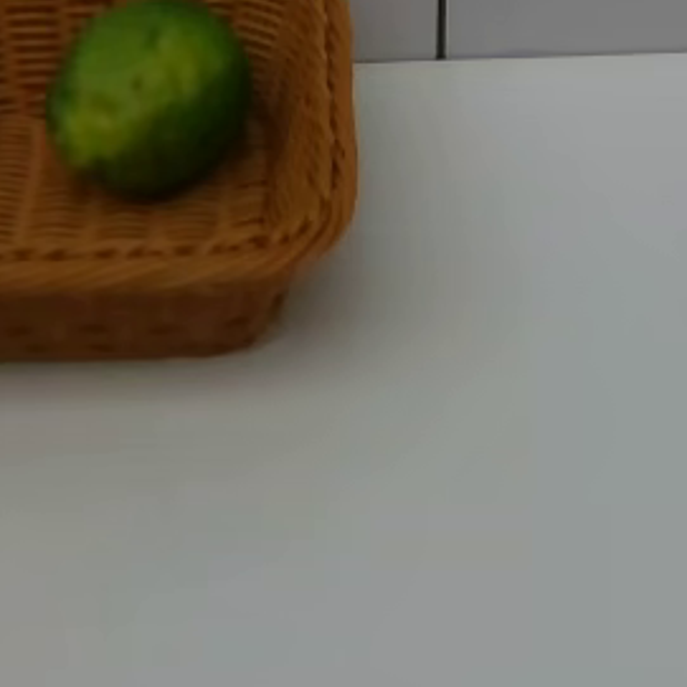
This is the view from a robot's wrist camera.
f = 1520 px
**Is the left half of the image free of the lime?**
No.

**If the image were rotated 180 degrees, which side would the lime be on, left or right?**
Right.

